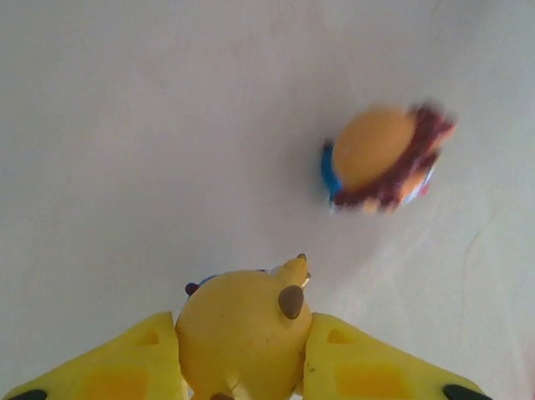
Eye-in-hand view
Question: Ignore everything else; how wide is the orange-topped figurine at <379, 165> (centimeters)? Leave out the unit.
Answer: 2.8

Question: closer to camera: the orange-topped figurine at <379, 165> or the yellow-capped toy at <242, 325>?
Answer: yellow-capped toy

